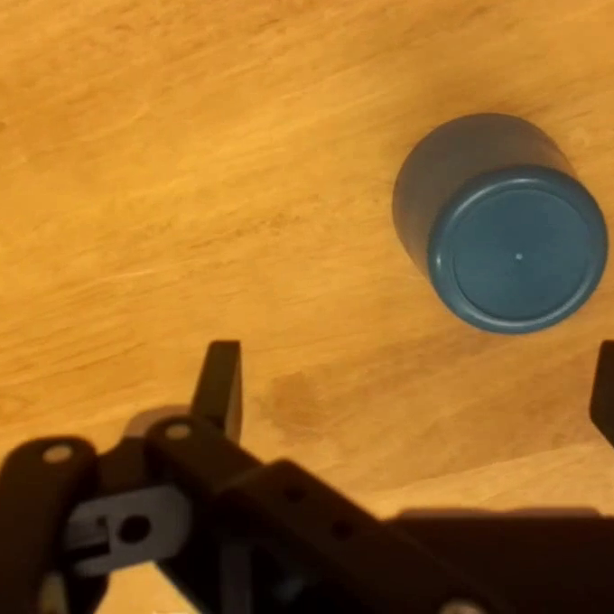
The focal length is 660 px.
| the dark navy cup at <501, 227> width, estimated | 5.5 cm. |
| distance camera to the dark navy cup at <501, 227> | 20.7 cm. |
